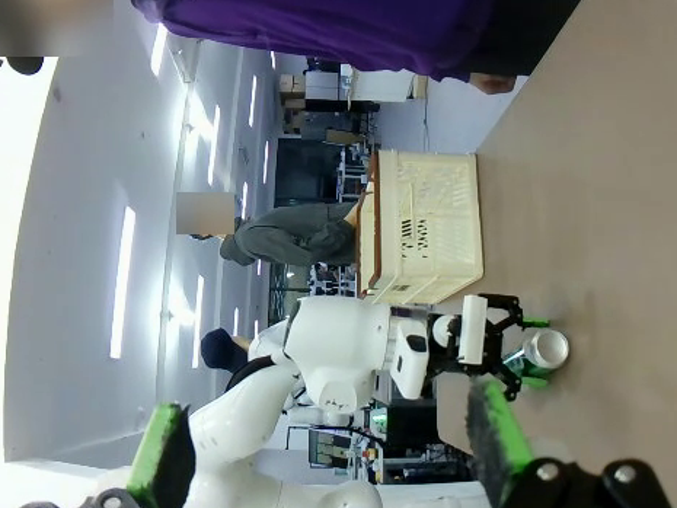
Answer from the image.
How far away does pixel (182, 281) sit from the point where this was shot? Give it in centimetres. 424.0
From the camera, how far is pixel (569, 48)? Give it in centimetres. 59.8
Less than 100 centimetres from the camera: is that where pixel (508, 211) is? yep
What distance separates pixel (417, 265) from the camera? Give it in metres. 0.956
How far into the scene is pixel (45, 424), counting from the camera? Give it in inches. 86.4
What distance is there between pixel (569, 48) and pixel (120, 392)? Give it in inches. 124.7
